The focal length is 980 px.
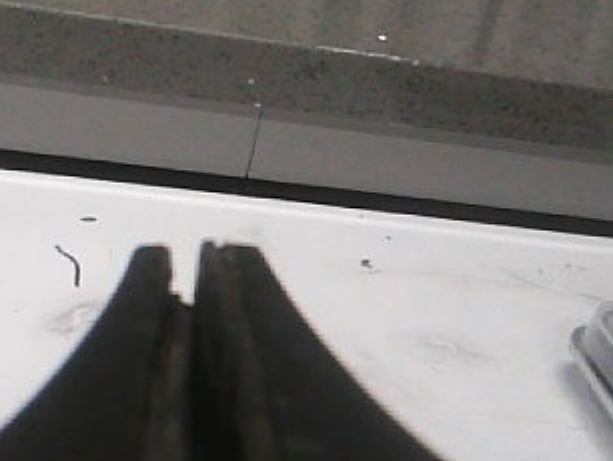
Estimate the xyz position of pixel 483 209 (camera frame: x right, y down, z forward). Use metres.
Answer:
(0.104, -0.013, 0.599)

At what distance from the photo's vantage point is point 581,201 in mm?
600

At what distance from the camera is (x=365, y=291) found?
502 millimetres

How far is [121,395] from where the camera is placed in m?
0.09

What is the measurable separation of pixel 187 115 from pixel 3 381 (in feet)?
0.65

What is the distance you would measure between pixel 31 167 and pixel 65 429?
18.81 inches

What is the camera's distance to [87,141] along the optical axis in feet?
1.74

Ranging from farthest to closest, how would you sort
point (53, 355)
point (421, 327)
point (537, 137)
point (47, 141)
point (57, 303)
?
point (537, 137), point (47, 141), point (421, 327), point (57, 303), point (53, 355)

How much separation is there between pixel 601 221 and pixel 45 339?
34.7cm

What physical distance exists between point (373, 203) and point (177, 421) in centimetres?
50.2

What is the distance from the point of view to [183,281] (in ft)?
1.56

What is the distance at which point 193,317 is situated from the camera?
0.12 meters

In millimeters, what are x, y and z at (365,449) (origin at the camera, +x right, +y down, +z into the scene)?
(4, 16, 79)

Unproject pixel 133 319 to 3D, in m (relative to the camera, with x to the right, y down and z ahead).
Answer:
(-0.018, 0.009, 0.103)

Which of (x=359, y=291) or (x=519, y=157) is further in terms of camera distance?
(x=519, y=157)

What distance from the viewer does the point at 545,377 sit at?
0.47 m

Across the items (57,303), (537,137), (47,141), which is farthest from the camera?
(537,137)

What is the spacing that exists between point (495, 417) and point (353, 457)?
37.5 cm

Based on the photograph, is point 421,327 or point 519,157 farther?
point 519,157

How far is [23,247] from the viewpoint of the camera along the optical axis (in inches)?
18.32

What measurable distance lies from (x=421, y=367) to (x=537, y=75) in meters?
0.19

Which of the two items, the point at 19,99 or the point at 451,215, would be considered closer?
the point at 19,99

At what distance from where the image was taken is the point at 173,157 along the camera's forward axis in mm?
545
